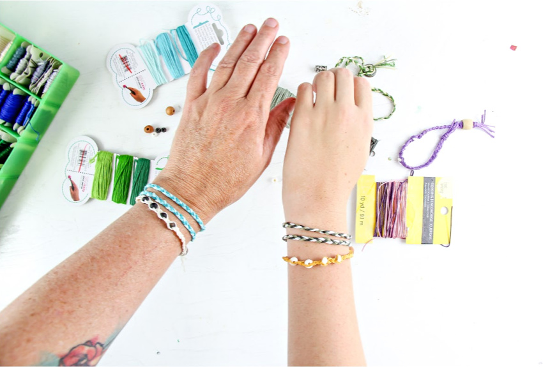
The camera is separated from the surface at x=350, y=117 by three hundred eighteen millimetres.
The camera is separated from the white beaded bracelet at x=165, y=219 by two hundred eighty-six millimetres.
The camera is separated from the yellow floss card at x=418, y=209 by four hundred twenty-two millimetres.
The camera is separated from the green cord loop at x=370, y=73 by four hundred seventeen millimetres.
The camera is separated from the surface at x=483, y=92 by four hundred twenty millimetres.
The camera is separated from the purple braided bracelet at x=443, y=139 by four hundred eighteen millimetres.
The surface at x=310, y=65 and the braided cord at x=316, y=230 differ in depth, and the closer of them is the braided cord at x=316, y=230.
From the lens, the gold beaded bracelet at x=320, y=262 is about two hundred ninety-two millimetres away.
